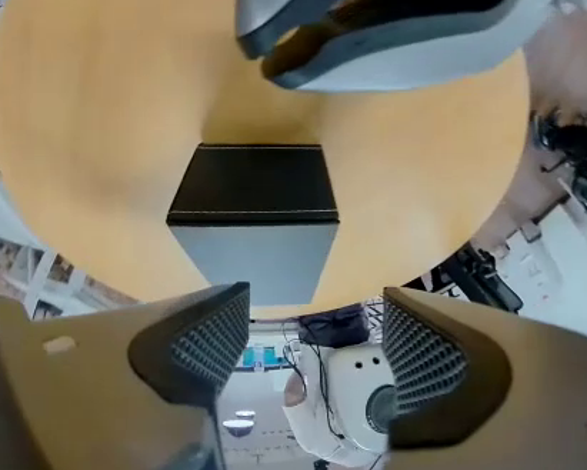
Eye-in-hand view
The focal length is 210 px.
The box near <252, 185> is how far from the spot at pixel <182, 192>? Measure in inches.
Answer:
Roughly 2.1 in.
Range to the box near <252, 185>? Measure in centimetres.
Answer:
16.3 cm from the camera.
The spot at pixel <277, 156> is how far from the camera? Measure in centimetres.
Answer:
Roughly 19.1 cm from the viewpoint.
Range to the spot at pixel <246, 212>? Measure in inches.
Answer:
Roughly 5.7 in from the viewpoint.
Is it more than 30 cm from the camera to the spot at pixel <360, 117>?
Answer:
nope
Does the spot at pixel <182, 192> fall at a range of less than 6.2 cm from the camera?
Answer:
nope
